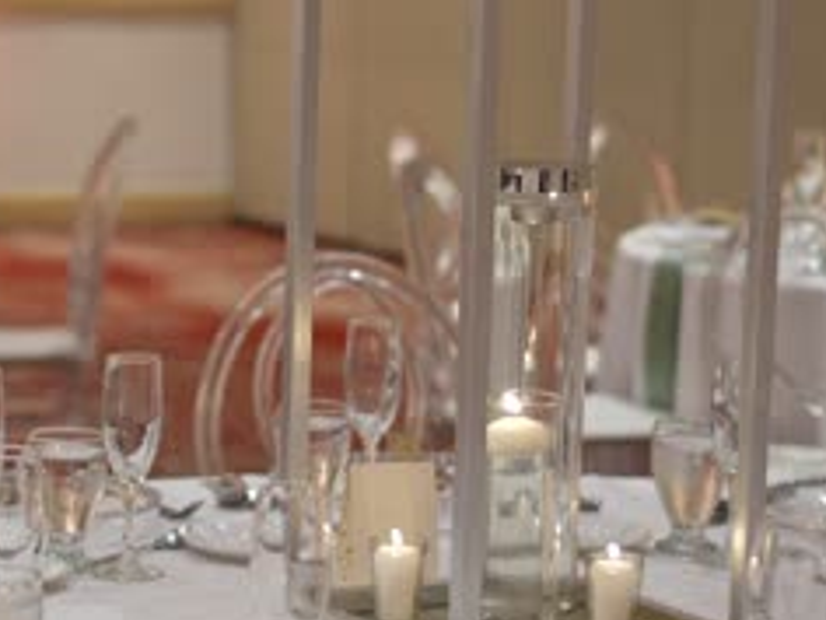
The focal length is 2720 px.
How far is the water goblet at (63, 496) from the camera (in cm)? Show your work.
Edges: (47, 427), (77, 567)
Real size: about 13.2 cm
Size in pixels = sqrt((77 - 47)^2 + (567 - 427)^2) = 143 px
Depth = focal length * real size / size in pixels = 2720 * 13.2 / 143 = 251.1 cm
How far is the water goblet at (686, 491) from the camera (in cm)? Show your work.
Edges: (686, 420), (685, 558)
Real size: about 13.4 cm
Size in pixels = sqrt((686 - 685)^2 + (558 - 420)^2) = 138 px
Depth = focal length * real size / size in pixels = 2720 * 13.4 / 138 = 264.1 cm
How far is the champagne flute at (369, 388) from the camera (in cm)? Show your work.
Edges: (373, 315), (373, 461)
Real size: about 14.5 cm
Size in pixels = 461 - 315 = 146 px
Depth = focal length * real size / size in pixels = 2720 * 14.5 / 146 = 270.1 cm
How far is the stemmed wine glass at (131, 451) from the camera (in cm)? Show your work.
Edges: (132, 351), (131, 581)
Real size: about 21.5 cm
Size in pixels = sqrt((132 - 131)^2 + (581 - 351)^2) = 230 px
Depth = focal length * real size / size in pixels = 2720 * 21.5 / 230 = 254.3 cm
